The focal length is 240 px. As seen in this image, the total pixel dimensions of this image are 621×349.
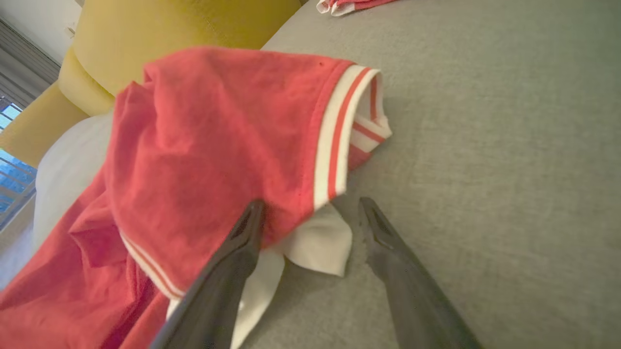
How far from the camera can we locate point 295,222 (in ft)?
0.330

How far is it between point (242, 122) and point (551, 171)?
0.141m

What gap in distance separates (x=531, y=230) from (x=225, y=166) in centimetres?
12.9

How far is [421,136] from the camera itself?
139 mm

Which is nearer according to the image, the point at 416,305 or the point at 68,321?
the point at 416,305

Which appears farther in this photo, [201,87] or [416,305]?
[201,87]

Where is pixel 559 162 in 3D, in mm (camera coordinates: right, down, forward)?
(115, -2, 103)

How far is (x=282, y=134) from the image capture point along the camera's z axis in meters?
0.105

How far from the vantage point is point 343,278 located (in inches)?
4.30

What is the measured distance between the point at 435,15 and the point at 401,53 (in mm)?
61

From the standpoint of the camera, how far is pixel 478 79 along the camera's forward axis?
5.81 inches

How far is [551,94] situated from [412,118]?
0.073 m

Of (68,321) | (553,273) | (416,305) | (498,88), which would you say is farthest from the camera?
(498,88)

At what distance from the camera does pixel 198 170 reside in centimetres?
9.6

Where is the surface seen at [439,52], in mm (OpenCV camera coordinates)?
(101, -88, 179)

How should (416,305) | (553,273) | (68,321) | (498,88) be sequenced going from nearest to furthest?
(416,305), (553,273), (68,321), (498,88)

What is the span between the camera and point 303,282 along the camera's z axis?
4.56 inches

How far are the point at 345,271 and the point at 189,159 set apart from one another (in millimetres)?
85

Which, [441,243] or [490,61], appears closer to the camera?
[441,243]

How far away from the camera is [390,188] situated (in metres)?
0.127

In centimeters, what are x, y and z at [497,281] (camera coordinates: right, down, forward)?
(7.2, 4.4, 8.7)

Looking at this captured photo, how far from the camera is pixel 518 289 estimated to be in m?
0.083

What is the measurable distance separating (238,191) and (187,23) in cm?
55.7
